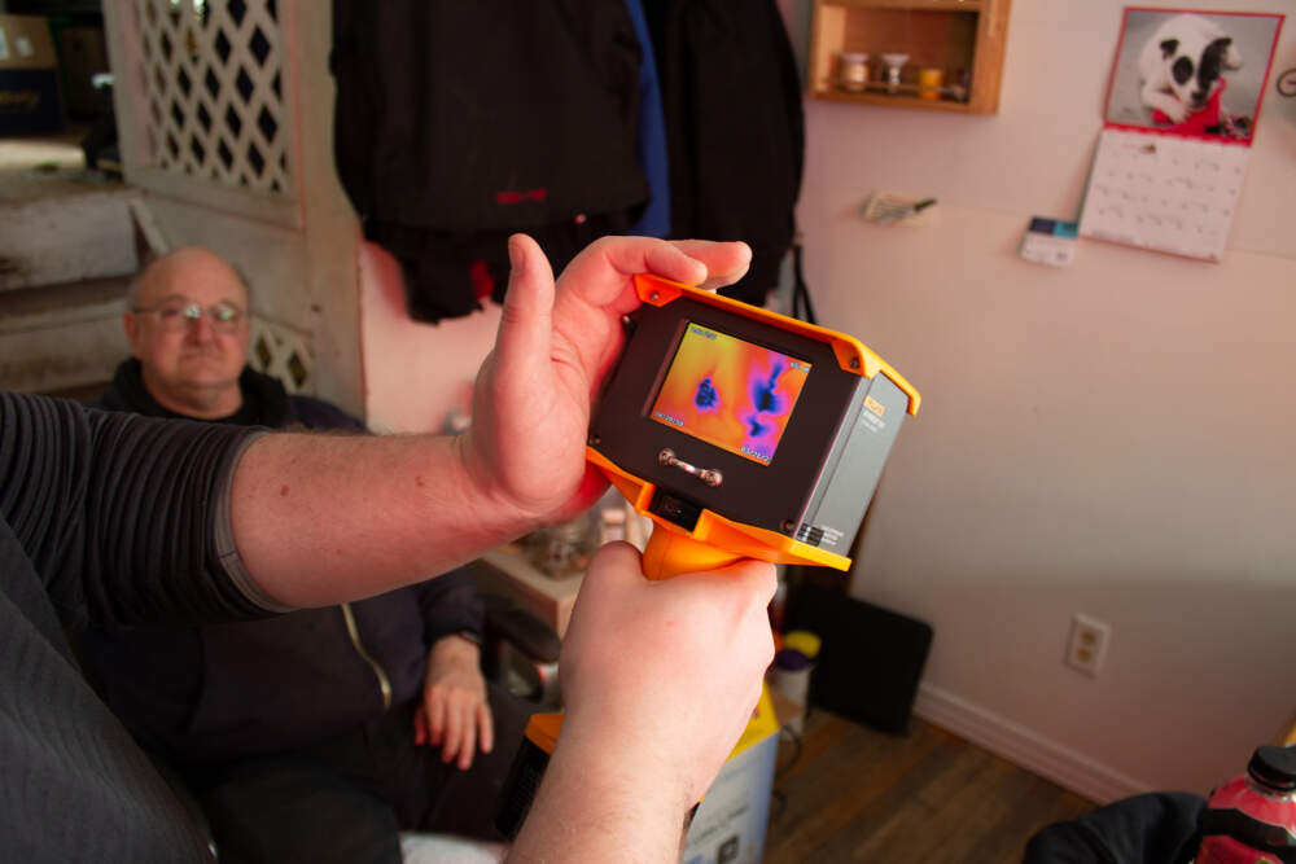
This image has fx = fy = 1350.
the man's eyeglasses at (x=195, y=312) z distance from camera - 176 centimeters
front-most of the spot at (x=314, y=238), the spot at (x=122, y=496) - The spot at (x=122, y=496)
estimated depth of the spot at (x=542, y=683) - 182 centimeters
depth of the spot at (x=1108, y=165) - 197 centimeters
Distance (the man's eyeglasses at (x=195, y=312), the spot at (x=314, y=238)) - 27 centimeters
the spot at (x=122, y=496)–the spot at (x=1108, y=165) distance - 147 centimeters
